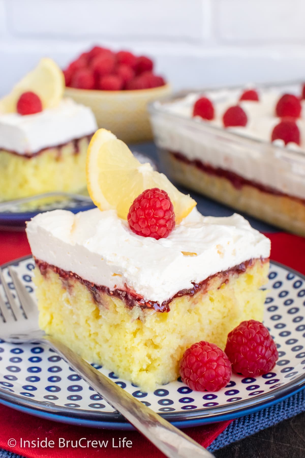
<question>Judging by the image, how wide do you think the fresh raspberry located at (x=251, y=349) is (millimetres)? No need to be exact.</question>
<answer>About 21 millimetres</answer>
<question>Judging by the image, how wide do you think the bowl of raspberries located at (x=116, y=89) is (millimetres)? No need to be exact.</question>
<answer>About 86 millimetres</answer>
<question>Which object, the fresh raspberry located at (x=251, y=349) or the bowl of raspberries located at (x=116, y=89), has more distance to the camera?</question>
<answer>The bowl of raspberries</answer>
